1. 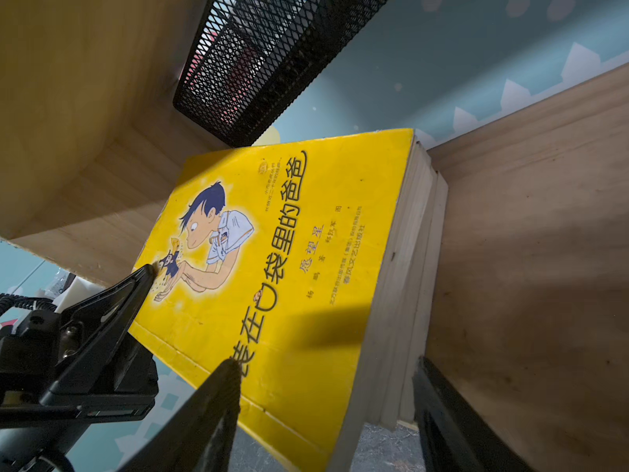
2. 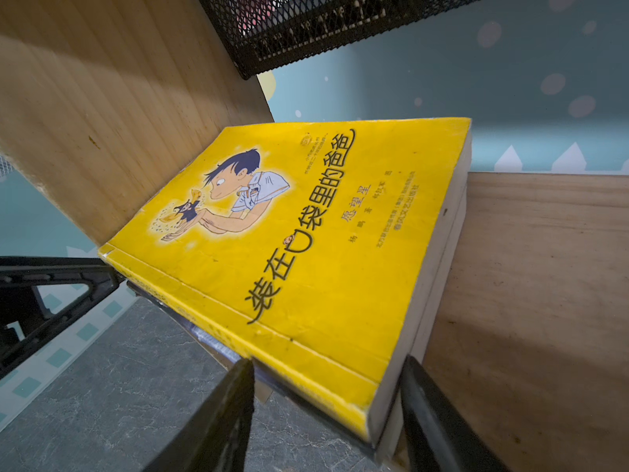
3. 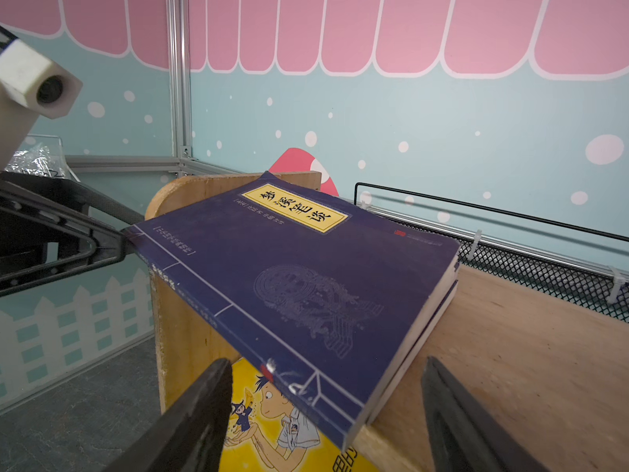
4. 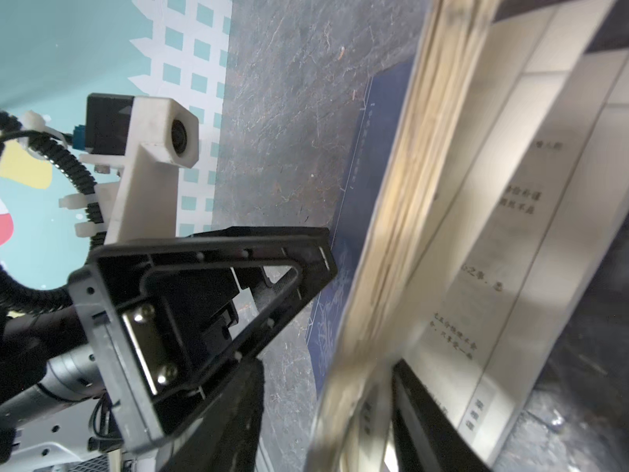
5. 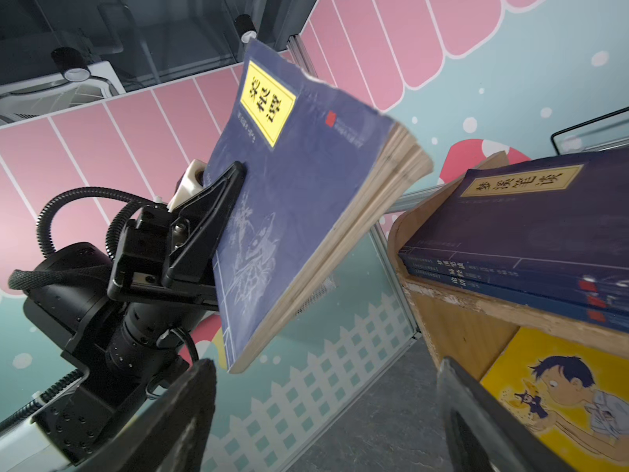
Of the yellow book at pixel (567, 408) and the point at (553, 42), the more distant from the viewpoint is the point at (553, 42).
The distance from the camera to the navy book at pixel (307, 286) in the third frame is 14.0 cm.
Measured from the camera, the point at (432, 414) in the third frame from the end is 8.6 cm away.
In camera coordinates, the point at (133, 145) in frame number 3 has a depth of 63.5 cm.
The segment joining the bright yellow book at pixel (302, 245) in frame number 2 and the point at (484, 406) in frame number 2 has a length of 9.7 cm.
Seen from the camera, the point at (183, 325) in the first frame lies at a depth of 16.2 cm.
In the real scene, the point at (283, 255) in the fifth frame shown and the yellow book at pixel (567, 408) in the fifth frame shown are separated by 30.6 cm, point to point.
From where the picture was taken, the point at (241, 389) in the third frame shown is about 28.7 cm away.
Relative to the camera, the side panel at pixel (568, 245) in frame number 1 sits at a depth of 11.5 cm.
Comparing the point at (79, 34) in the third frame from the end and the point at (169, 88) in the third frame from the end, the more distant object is the point at (169, 88) in the third frame from the end.
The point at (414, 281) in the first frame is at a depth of 14.3 cm.
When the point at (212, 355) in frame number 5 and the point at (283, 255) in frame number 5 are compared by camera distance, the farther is the point at (212, 355) in frame number 5.
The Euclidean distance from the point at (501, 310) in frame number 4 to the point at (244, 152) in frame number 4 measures 36.9 cm.
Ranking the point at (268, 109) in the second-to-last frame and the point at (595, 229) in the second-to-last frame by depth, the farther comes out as the point at (268, 109) in the second-to-last frame.
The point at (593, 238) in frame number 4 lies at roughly 8.1 cm from the camera.
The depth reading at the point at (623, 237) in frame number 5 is 12.5 cm.
